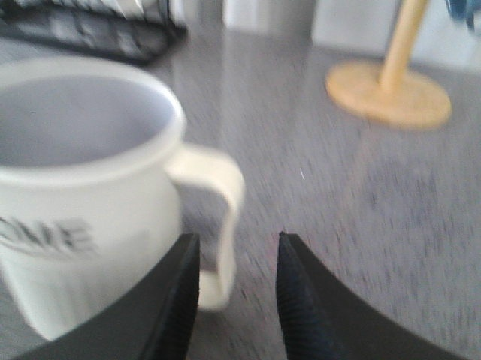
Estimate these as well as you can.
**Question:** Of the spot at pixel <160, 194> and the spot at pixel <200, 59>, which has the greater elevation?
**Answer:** The spot at pixel <160, 194>.

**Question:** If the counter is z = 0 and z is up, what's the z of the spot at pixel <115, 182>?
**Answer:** About 3.5 inches.

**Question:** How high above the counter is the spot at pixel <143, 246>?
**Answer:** About 2.3 inches.

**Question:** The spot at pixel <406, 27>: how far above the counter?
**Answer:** About 2.9 inches.

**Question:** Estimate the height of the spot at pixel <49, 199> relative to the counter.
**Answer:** About 3.5 inches.

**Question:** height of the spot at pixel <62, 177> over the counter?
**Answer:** About 3.7 inches.

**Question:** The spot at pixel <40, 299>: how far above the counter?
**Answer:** About 1.6 inches.

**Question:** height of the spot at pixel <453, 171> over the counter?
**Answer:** About 0.0 inches.

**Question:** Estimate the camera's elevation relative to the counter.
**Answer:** About 6.6 inches.

